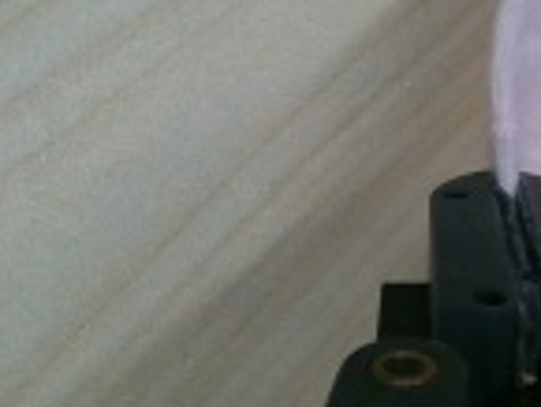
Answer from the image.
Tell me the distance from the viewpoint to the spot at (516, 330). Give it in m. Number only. 0.076
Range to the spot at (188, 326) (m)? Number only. 0.122
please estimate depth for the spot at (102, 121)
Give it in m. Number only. 0.130
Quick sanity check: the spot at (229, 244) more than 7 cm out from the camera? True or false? True.
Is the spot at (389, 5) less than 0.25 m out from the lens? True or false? True.
